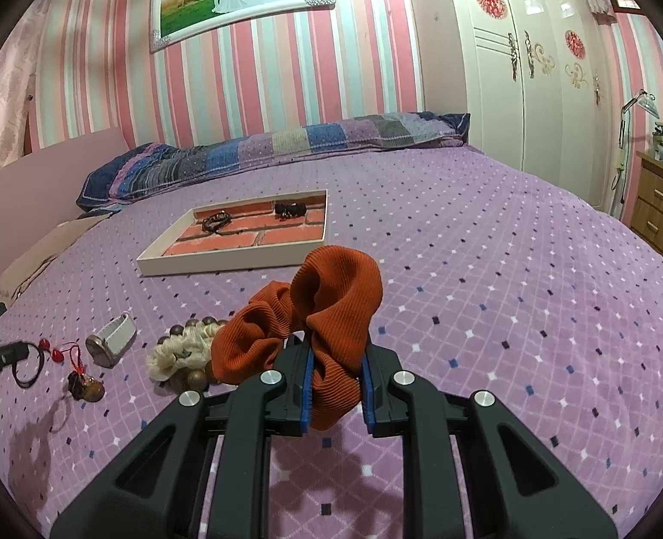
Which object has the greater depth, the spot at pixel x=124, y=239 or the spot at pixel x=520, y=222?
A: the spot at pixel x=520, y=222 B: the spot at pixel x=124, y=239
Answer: B
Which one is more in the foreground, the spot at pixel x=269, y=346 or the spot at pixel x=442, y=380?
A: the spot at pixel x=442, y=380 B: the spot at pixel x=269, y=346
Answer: B
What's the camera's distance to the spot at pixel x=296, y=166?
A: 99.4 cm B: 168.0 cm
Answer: A
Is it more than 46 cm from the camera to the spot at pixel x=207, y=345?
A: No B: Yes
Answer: A
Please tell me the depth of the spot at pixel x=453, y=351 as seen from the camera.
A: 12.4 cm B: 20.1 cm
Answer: B
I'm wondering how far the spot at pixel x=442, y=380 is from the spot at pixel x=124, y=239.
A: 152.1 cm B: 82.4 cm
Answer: B
